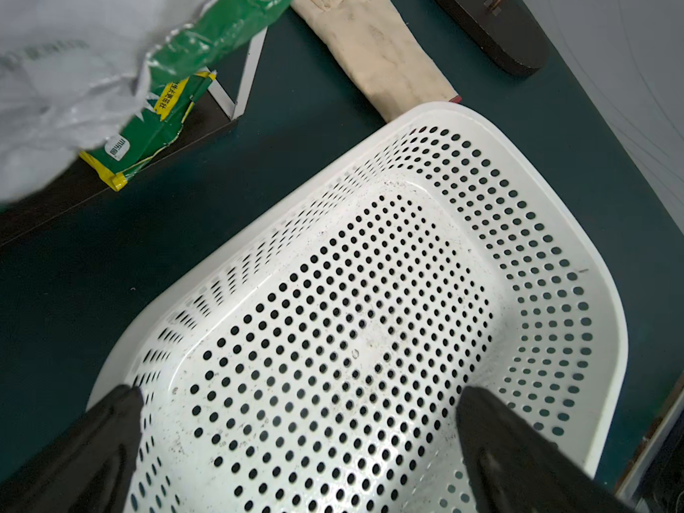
The along-axis distance from the fingertips to the perforated basket @ 577,290 works out to 0.160 metres.
The along-axis distance from the fingertips to the small green packet @ 148,136 works out to 0.162 metres.
Measured sideways from the fingers, the position of the perforated basket @ 577,290 is 0.231 metres right.
In this image, the small green packet @ 148,136 sits on the gripper's left.
To bring the jaws onto the small green packet @ 148,136 vertically in the wrist view, the gripper should travel 0.033 metres up.
